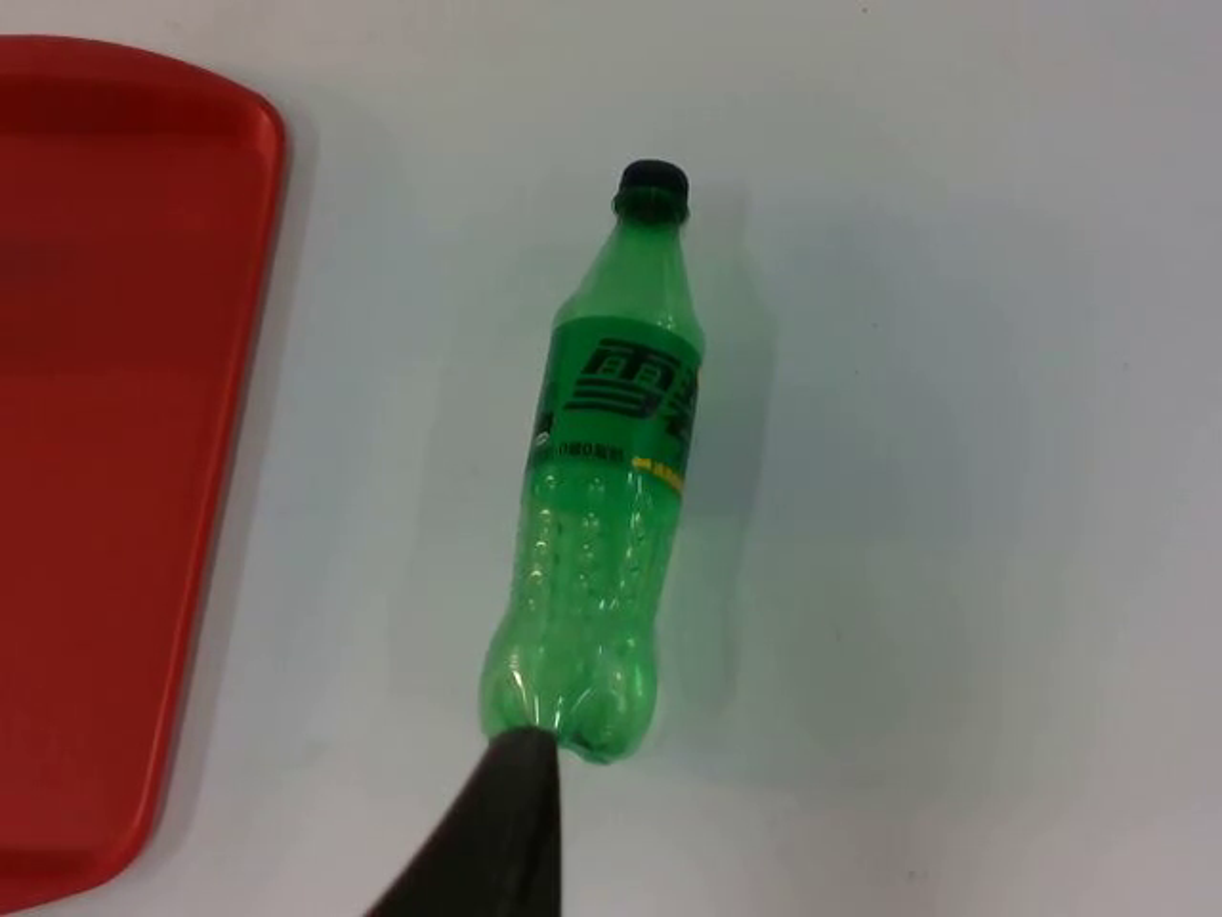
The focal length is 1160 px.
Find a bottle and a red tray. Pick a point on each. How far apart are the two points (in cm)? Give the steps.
Bottle: pixel (569, 669), depth ≈ 39.6 cm
Red tray: pixel (142, 163), depth ≈ 54.6 cm
Gap in the image plane ≈ 29.5 cm
Depth gap = 54.6 - 39.6 = 15.0 cm
Total distance = √(gap in the image plane² + depth gap²) = √(29.5² + 15.0²) = 33.1 cm
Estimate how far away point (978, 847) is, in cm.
41.6
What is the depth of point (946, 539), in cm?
45.7
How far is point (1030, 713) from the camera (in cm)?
43.1
